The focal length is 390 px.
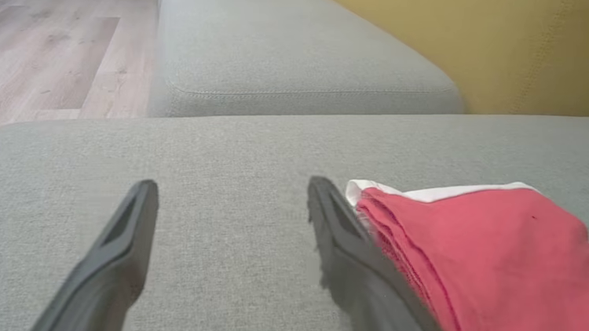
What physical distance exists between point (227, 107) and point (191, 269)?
38.9 cm

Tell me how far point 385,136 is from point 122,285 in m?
0.40

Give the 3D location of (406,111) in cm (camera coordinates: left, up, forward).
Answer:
(-19.0, 9.4, 70.3)

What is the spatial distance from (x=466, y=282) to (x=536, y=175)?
0.25 metres

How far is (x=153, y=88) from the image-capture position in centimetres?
66.9

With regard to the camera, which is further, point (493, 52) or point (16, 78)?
point (16, 78)

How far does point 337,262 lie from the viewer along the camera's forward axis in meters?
0.08

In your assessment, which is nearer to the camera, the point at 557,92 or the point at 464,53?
the point at 557,92

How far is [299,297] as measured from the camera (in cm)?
24.8

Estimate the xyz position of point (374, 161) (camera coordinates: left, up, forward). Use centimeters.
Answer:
(-7.6, 0.5, 39.1)

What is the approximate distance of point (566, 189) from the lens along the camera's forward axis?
386 mm

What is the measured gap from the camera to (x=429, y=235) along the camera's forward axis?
9.04 inches

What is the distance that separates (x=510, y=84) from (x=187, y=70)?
0.56 meters

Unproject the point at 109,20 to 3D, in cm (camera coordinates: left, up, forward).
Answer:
(105.1, 83.4, 203.8)

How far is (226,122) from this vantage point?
44.9 centimetres

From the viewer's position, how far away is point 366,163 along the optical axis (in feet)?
1.26

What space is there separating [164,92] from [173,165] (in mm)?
321

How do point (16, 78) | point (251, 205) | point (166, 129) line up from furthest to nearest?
point (16, 78) → point (166, 129) → point (251, 205)

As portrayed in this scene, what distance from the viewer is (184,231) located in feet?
0.92

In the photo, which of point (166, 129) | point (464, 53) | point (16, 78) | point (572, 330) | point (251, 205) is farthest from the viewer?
point (16, 78)

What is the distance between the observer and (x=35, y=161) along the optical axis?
33.4 cm

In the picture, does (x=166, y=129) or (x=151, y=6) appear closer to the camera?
(x=166, y=129)

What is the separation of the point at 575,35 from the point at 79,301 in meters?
0.79
